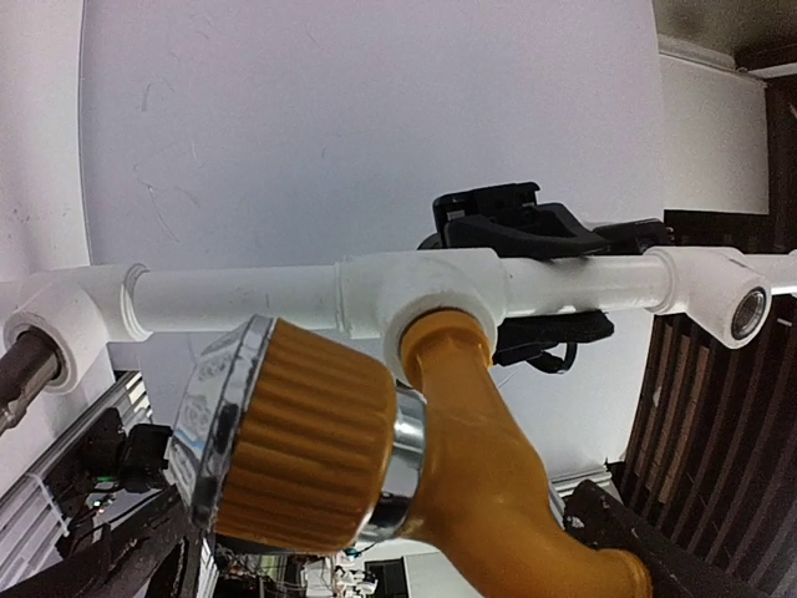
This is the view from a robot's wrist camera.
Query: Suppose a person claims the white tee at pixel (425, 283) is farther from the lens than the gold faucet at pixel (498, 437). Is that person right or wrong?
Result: Right
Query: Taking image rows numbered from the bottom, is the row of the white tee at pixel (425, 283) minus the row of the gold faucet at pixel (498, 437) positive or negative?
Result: Positive
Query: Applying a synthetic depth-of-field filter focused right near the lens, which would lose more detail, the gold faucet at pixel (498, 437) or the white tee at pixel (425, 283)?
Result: The white tee
